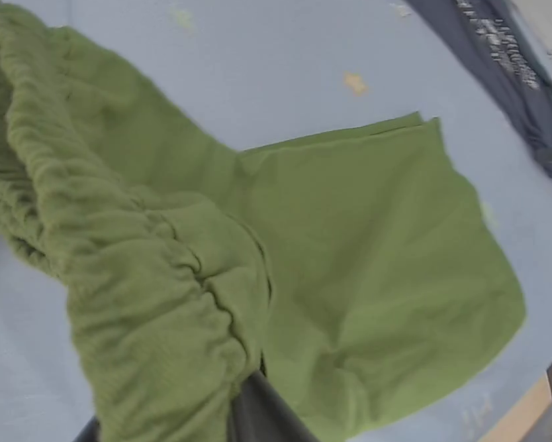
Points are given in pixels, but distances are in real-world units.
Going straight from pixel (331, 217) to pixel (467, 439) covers 27.2 cm.
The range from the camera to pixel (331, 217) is 31.9 cm.
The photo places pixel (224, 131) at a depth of 32.2 cm.
